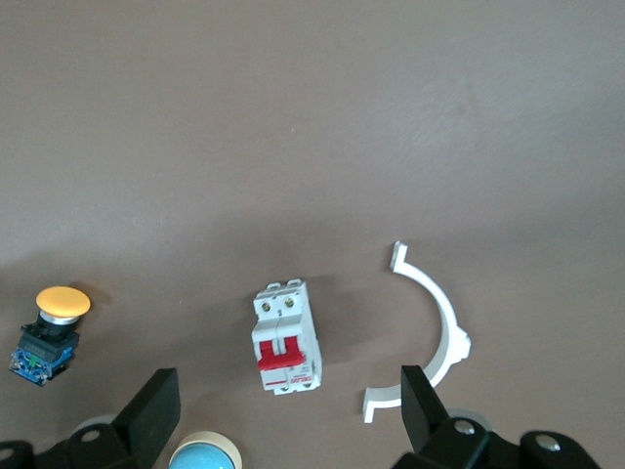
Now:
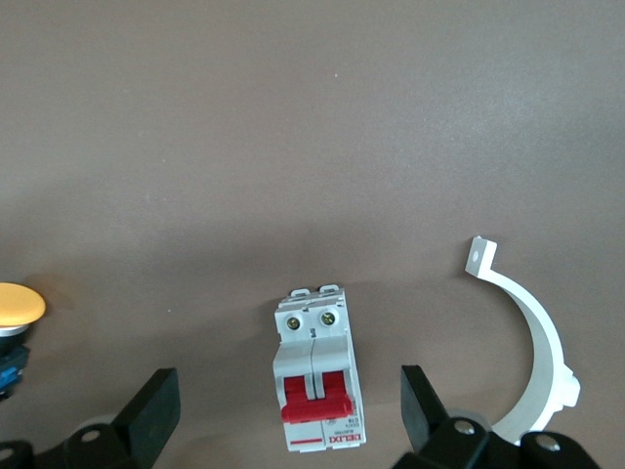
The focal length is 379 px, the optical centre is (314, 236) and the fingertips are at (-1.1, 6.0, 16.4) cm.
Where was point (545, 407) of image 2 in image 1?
[444, 360]
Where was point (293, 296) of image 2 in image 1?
[268, 288]
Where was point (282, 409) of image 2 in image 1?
[259, 361]
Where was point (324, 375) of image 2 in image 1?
[285, 339]
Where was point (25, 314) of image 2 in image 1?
[76, 308]
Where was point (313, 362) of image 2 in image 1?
[278, 331]
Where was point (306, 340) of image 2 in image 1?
[275, 318]
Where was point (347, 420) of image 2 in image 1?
[301, 368]
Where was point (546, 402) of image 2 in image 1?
[445, 356]
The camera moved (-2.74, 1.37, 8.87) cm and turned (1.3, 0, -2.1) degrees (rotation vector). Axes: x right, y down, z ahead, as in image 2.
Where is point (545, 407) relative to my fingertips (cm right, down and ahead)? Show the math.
Same point in image 1: (444, 360)
Lens distortion: small
Without the rotation = (444, 360) rotated by (-1.3, 0, 2.1) degrees = (440, 374)
Shift in x = 440 - 545 = -105 px
Pixels from centre = 440 - 314 = 126 px
Depth = (focal length * move right - pixels from centre * move ahead) / shift = (379 * (-2.74) - 126 * 8.87) / (-105) = (-1038.46 - 1117.62) / (-105) = -2156.08 / (-105) = 20.5 cm
Right of the camera: about 12.6 cm
Down from the camera: about 9.5 cm
Offset = (right, down, depth) - fingertips = (12.6, 9.5, 20.5) - (-1.1, 6.0, 16.4) = (13.7, 3.5, 4.1) cm
Between the fingers? no
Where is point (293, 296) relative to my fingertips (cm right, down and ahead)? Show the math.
Same point in image 1: (268, 288)
Lens distortion: small
Without the rotation = (268, 288) rotated by (-1.3, 0, 2.1) degrees = (266, 295)
Shift in x = 266 - 293 = -27 px
Pixels from centre = 266 - 314 = -48 px
Depth = (focal length * move right - pixels from centre * move ahead) / shift = (379 * (-2.74) - (-48) * 8.87) / (-27) = (-1038.46 - (-425.76)) / (-27) = -612.7 / (-27) = 22.7 cm
Right of the camera = (x - centre x) * depth / focal length = (293 - 314) * 22.7 / 379 = -1.3 cm
Down from the camera = (y - centre y) * depth / focal length = (296 - 236) * 22.7 / 379 = 3.6 cm
Offset = (right, down, depth) - fingertips = (-1.3, 3.6, 22.7) - (-1.1, 6.0, 16.4) = (-0.2, -2.4, 6.3) cm
Between the fingers? no
